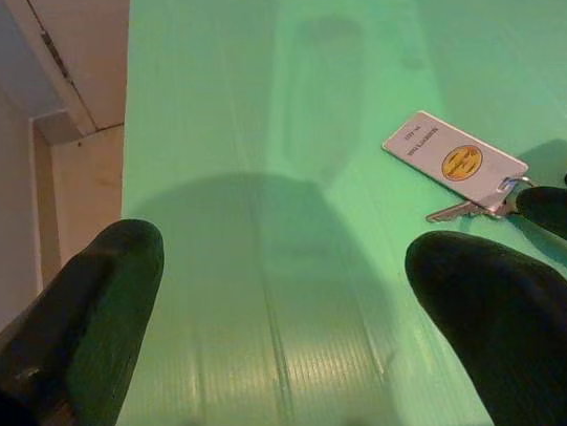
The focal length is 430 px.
Operator: How far do you reckon the point at 258,19 is from the point at 498,54? Answer in millimetres.
Robot: 199 mm
Operator: How far do you reckon the point at 33,141 is from the point at 309,302? Answer in millimetres.
Robot: 857 mm
Operator: How far do you reckon the point at 448,320 is from the point at 203,367? Answer in millimetres.
Robot: 150 mm
Operator: 110 mm: is the point at 309,302 farther than that from the camera?
Robot: yes
Operator: Does the point at 33,141 fall at a range of less than 1400 mm from the camera?
Robot: yes
Operator: Which is at less depth: the point at 448,320 or the point at 203,367?
Robot: the point at 448,320
Operator: Which is further into the scene, the point at 498,54 or the point at 327,358?
Robot: the point at 498,54
